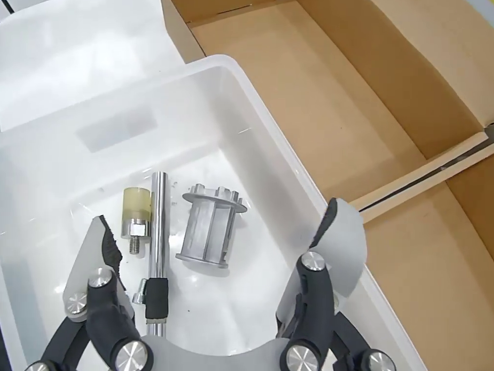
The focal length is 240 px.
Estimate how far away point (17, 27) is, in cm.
29.5
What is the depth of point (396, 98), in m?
0.272
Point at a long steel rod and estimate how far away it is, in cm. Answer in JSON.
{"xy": [157, 228], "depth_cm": 22.5}
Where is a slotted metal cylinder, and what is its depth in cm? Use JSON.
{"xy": [210, 228], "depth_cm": 20.6}
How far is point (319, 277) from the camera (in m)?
0.082
